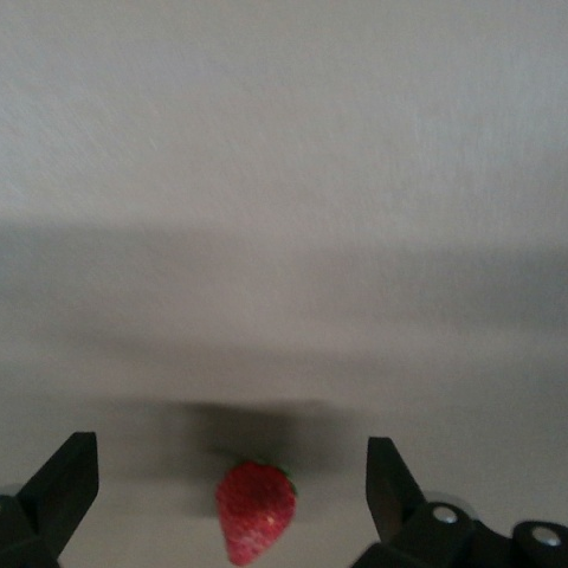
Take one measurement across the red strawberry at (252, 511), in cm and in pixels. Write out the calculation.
Real span ≈ 2.9 cm
Opposite edges: (220, 518), (295, 503)
Span in pixels = √((295 - 220)² + (518 - 503)²) = 76 px
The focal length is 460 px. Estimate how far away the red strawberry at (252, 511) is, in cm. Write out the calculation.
Distance from the camera = focal length · real span / span in pixels = 460 · 2.9 / 76 = 17.6 cm
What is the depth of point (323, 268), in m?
0.174
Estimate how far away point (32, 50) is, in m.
0.160
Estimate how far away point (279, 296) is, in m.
0.176
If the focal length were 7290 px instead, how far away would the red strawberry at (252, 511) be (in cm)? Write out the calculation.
Distance from the camera = focal length · real span / span in pixels = 7290 · 2.9 / 76 = 278.2 cm
